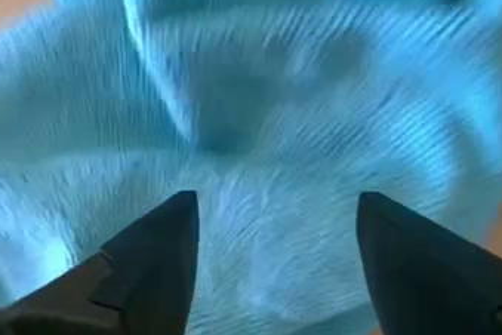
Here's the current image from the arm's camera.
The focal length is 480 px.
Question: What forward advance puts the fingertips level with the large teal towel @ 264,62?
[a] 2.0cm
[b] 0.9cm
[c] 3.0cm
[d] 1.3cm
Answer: c

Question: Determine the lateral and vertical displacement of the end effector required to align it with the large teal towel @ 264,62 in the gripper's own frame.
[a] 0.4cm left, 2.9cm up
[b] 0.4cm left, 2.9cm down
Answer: a

